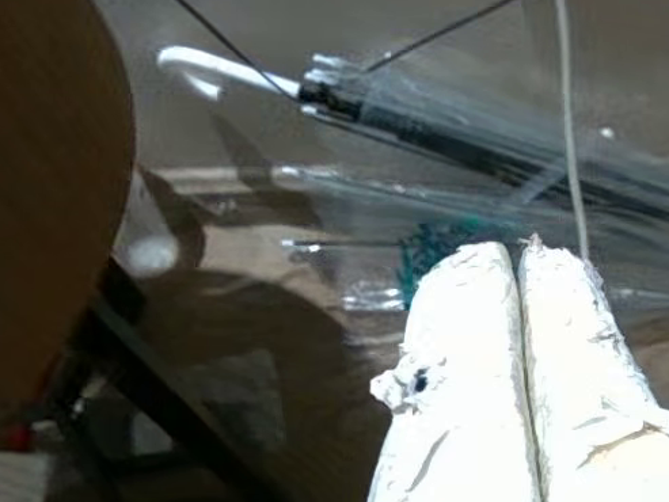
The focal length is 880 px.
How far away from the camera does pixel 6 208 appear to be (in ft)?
1.097

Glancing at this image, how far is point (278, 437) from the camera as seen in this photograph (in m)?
0.818

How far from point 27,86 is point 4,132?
2.2 cm

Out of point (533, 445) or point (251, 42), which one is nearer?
point (533, 445)

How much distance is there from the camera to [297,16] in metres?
0.709

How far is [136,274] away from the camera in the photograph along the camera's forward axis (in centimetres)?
94.3

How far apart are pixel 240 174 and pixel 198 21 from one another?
0.713ft

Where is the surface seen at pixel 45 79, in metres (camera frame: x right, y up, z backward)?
(-0.108, 0.064, -0.353)

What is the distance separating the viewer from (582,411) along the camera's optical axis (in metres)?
0.082

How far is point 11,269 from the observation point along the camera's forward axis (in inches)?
13.49

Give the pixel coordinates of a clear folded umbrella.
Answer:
(597, 187)

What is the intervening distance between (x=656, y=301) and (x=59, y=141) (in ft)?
1.857

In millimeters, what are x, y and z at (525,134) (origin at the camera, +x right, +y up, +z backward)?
(159, 95, -716)

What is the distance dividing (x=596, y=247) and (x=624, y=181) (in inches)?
2.46

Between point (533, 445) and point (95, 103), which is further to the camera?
point (95, 103)

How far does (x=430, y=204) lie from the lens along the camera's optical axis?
2.418 ft

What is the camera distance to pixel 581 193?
702 millimetres
